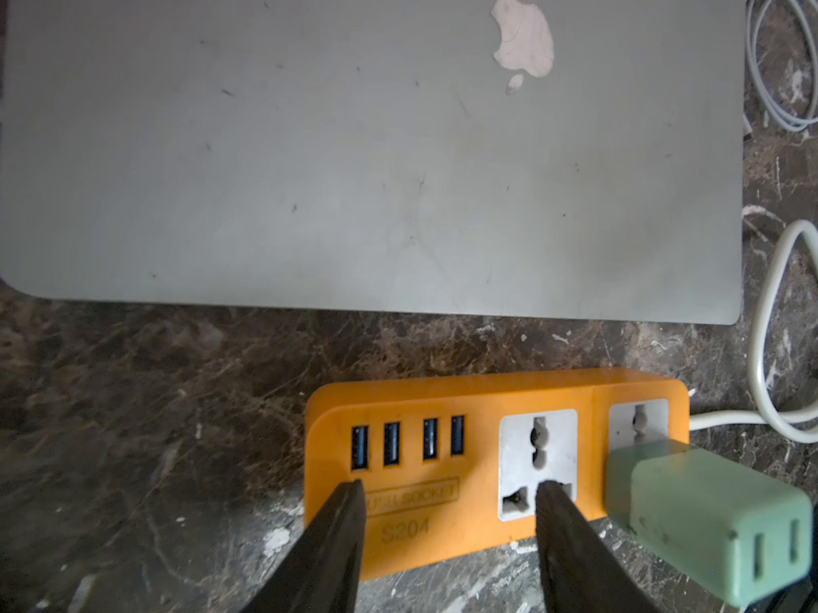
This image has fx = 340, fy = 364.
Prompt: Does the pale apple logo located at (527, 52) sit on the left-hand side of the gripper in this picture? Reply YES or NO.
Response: NO

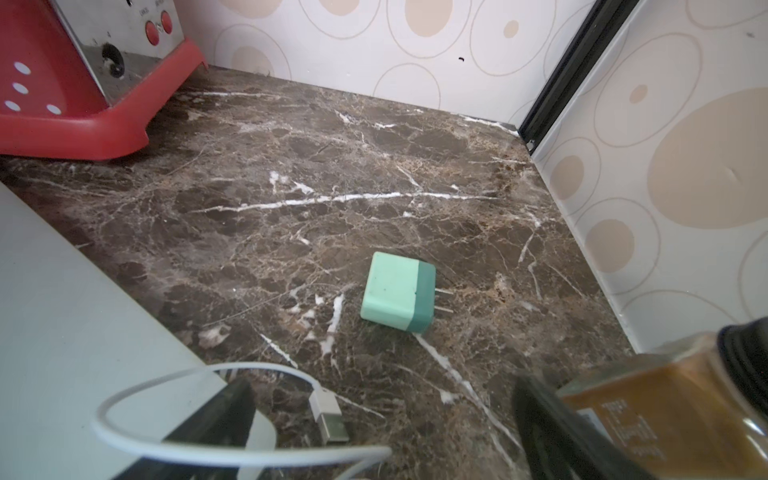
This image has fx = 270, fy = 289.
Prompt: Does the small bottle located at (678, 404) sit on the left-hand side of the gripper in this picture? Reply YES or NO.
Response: NO

